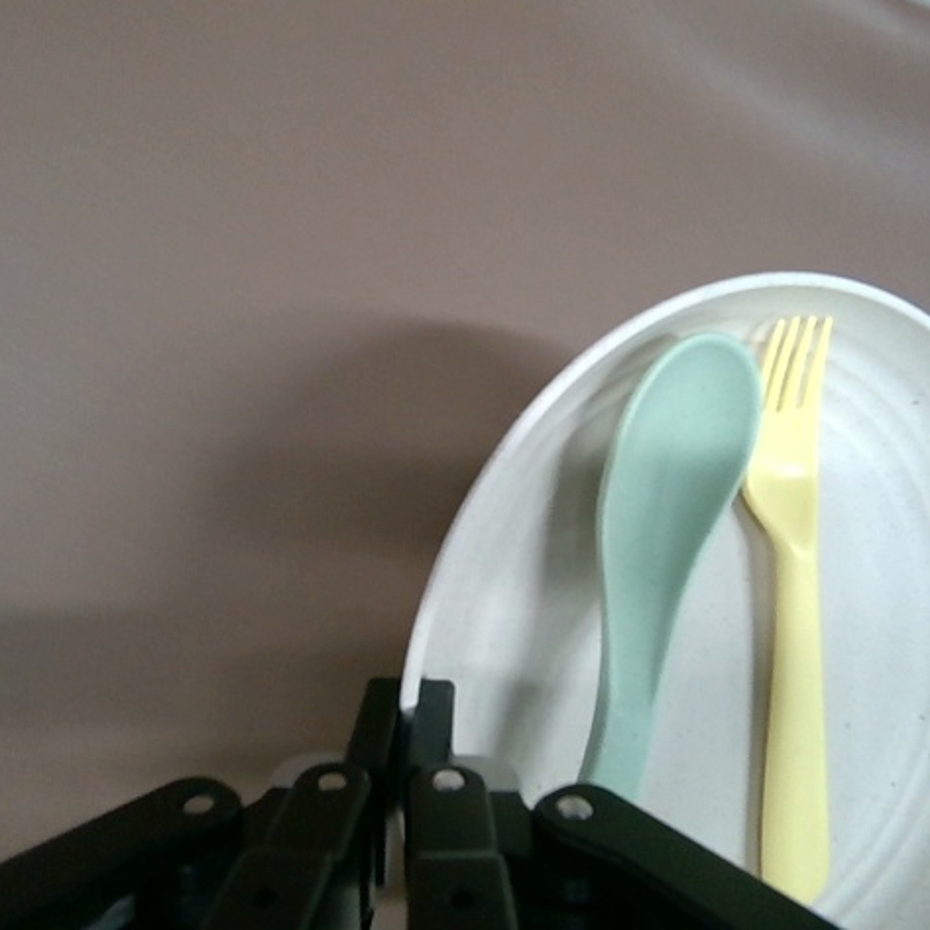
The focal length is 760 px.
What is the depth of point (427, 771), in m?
0.123
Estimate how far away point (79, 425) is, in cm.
22.9
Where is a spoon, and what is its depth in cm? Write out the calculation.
Position in the image: (683, 443)
Opposite edges: (596, 705), (720, 334)
Size in pixels = sqrt((720 - 596)**2 + (705 - 334)**2) = 391 px
Actual size ~ 8.1 cm
Depth = focal length * actual size / size in pixels = 760 * 8.1 / 391 = 15.7 cm
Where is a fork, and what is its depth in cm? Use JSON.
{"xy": [779, 488], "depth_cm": 17.7}
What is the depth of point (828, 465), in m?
0.184
